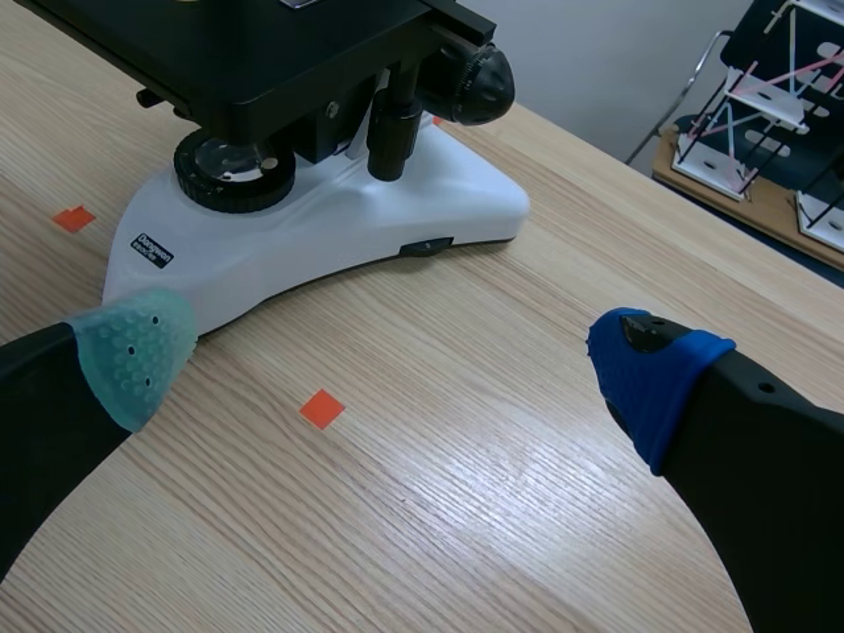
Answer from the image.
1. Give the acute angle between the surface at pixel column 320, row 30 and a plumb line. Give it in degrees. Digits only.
87
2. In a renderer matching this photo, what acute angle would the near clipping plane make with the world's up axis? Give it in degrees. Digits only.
54
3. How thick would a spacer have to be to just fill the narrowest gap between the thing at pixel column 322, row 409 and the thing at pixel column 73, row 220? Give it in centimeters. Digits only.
19.5
